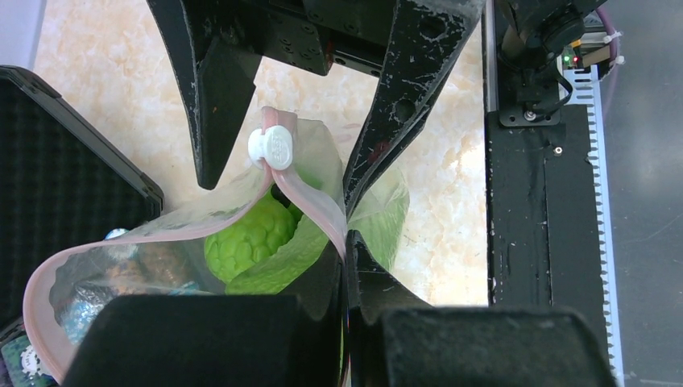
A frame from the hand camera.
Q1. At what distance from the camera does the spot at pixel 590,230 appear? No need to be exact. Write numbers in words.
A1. three hundred ninety-one millimetres

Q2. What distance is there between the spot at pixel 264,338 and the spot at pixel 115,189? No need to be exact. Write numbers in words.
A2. four hundred seventy-five millimetres

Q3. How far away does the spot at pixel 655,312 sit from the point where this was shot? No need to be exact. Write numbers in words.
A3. three hundred sixty-nine millimetres

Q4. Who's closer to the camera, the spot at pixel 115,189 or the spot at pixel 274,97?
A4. the spot at pixel 115,189

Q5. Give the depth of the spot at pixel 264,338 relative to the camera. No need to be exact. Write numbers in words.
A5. thirty-two millimetres

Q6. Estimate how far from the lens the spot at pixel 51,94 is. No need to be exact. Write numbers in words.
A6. three hundred seventy millimetres

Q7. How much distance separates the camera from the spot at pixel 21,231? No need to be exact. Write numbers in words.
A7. four hundred twelve millimetres

